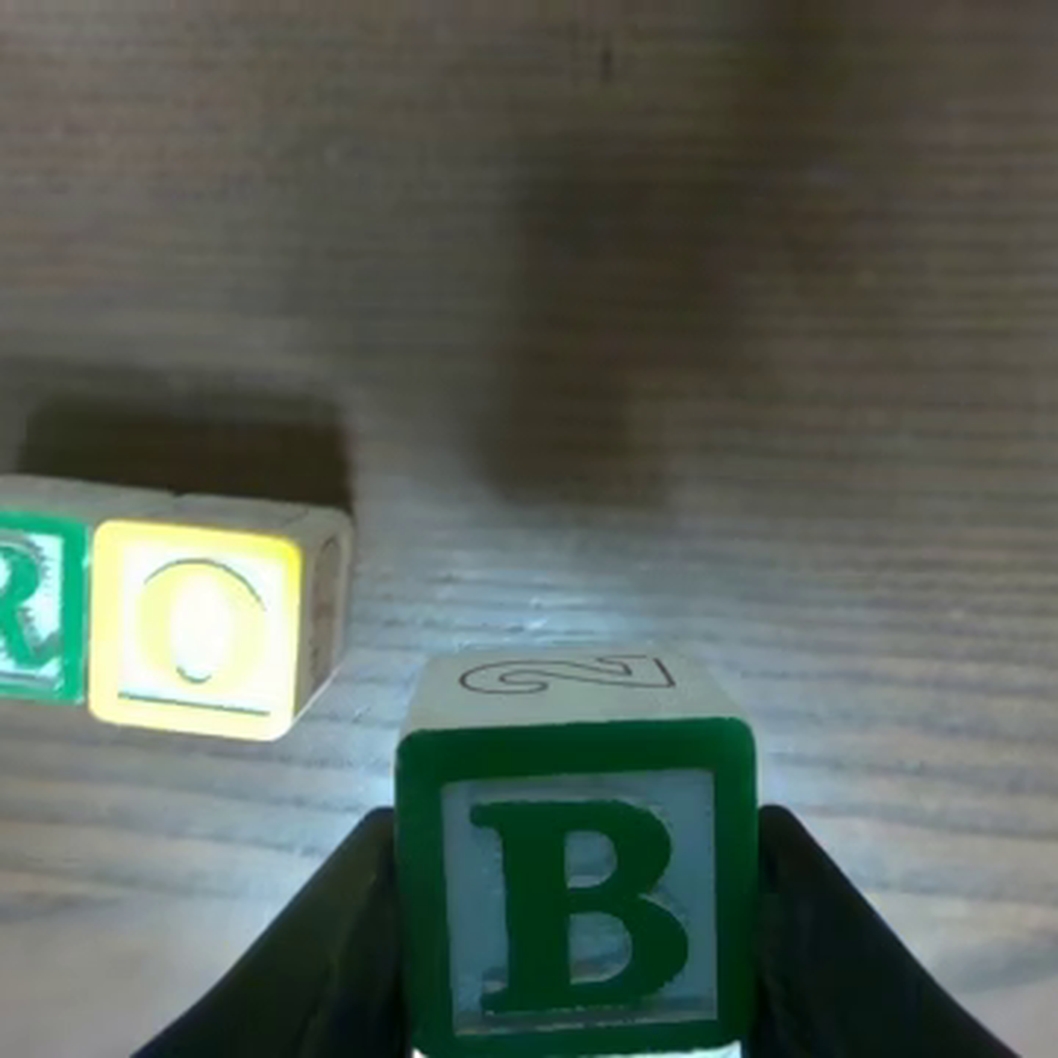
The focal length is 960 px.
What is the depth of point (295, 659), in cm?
13.4
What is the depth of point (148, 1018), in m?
0.18
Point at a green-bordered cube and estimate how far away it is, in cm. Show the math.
Pixel: (574, 753)
Endpoints: (398, 854), (756, 847)
Size in the image = sqrt((756 - 398)^2 + (854 - 847)^2) = 358 px
True size ≈ 2.9 cm
Distance = focal length * true size / size in the image = 960 * 2.9 / 358 = 7.8 cm
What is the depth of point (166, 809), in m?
0.17
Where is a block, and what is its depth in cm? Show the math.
Pixel: (221, 577)
Endpoints: (91, 603), (342, 628)
Size in the image = sqrt((342 - 91)^2 + (628 - 603)^2) = 252 px
True size ≈ 3.7 cm
Distance = focal length * true size / size in the image = 960 * 3.7 / 252 = 14.1 cm
